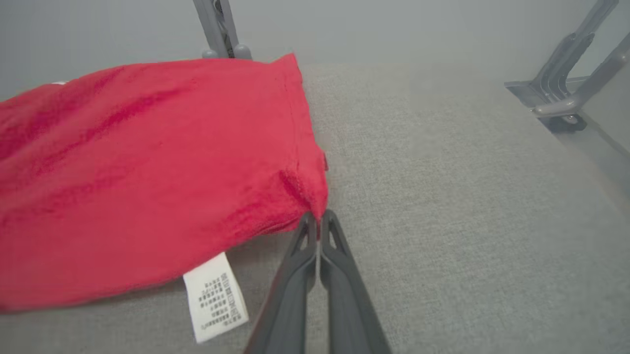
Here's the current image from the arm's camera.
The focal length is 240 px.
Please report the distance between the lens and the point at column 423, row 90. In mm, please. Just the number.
271
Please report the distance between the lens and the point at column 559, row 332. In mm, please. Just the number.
144
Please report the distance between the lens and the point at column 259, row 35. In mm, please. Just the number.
562
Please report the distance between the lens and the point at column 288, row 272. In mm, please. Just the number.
71
